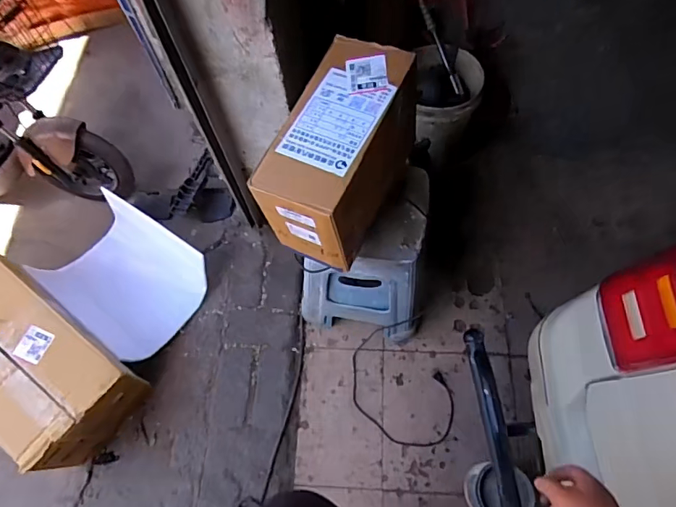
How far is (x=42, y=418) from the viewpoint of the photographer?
119.5cm

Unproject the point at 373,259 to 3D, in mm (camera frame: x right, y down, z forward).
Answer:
(84, 14, 1100)

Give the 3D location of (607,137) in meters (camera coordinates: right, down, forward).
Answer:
(1.087, -0.468, 1.890)

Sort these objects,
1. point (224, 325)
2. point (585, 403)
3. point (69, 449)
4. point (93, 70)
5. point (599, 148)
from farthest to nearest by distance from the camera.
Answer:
point (93, 70) → point (599, 148) → point (224, 325) → point (69, 449) → point (585, 403)

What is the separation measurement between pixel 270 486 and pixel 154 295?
0.69 meters

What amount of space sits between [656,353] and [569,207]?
110.8cm

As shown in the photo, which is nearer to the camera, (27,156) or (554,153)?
(27,156)

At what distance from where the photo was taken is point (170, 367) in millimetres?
1479

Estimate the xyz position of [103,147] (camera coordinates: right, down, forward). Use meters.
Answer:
(-0.789, -0.357, 1.581)

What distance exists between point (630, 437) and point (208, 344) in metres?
1.14

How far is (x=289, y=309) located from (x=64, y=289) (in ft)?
2.35

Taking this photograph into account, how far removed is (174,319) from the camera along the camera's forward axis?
4.975ft

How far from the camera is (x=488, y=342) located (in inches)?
59.19

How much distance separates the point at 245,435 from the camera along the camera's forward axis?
1357mm

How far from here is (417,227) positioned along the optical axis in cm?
111.9

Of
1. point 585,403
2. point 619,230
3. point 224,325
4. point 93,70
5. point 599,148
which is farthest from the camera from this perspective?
point 93,70

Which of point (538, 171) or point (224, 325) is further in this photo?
point (538, 171)

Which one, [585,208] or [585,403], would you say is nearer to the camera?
[585,403]

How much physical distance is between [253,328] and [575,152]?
1392 millimetres

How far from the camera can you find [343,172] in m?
0.79

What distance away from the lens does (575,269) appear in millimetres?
1557

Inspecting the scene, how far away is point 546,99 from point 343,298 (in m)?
1.46

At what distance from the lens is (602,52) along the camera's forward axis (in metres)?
2.06
